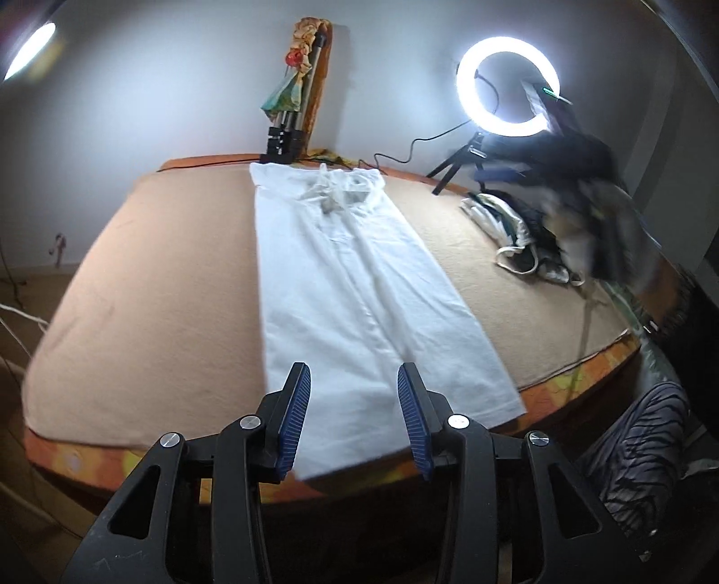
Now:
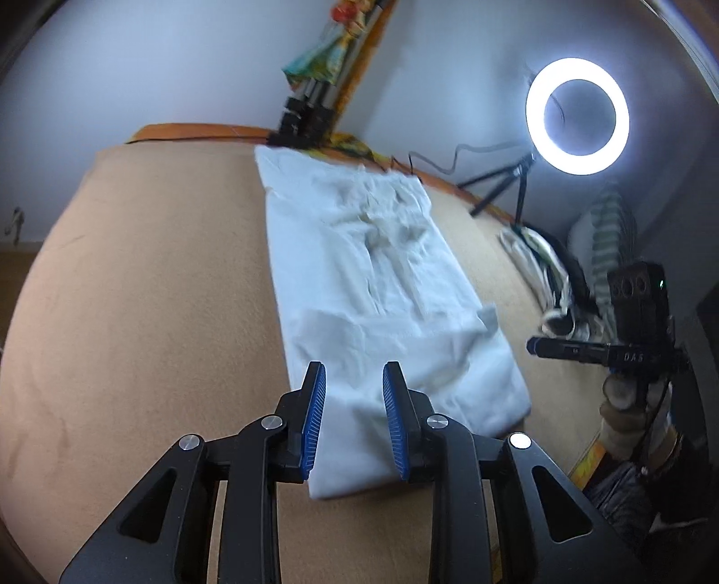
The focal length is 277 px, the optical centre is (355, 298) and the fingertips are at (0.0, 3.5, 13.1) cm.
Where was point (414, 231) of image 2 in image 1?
[358, 194]
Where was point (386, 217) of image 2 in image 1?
[338, 190]
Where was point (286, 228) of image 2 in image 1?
[267, 206]
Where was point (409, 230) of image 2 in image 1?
[353, 194]
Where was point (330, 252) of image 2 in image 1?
[297, 220]
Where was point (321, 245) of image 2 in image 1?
[290, 215]
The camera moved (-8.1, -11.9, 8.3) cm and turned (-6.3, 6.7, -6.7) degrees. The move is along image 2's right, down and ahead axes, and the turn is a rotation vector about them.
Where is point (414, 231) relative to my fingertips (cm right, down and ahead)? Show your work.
In image 1: (358, 194)
Lens distortion: small
Corrected for the turn = (358, 194) rotated by (6.3, -6.7, 6.7) degrees = (340, 156)
Disparity in y = 156 - 231 = -75 px
Pixels from centre = 156 - 298 = -142 px
Depth = (focal length * move down - pixels from centre * move ahead) / disparity = (277 * (-11.9) - (-142) * 8.3) / (-75) = (-3296.3 - (-1178.6)) / (-75) = -2117.7 / (-75) = 28.2 cm
Right of the camera ≈ 6.3 cm
Down from the camera ≈ -7.0 cm
From the fingertips = (right, down, depth) - fingertips = (6.3, -7.0, 28.2) - (0.0, 3.5, 13.1) = (6.3, -10.5, 15.1) cm
Would the fingertips close on that exact spot? no
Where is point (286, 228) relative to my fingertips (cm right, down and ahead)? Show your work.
In image 1: (267, 206)
Lens distortion: too large to triangulate
Depth ≈ 23.2 cm
Right of the camera ≈ -6.0 cm
Down from the camera ≈ -6.1 cm
From the fingertips = (right, down, depth) - fingertips = (-6.0, -6.1, 23.2) - (0.0, 3.5, 13.1) = (-6.0, -9.6, 10.1) cm
Would the fingertips close on that exact spot? no
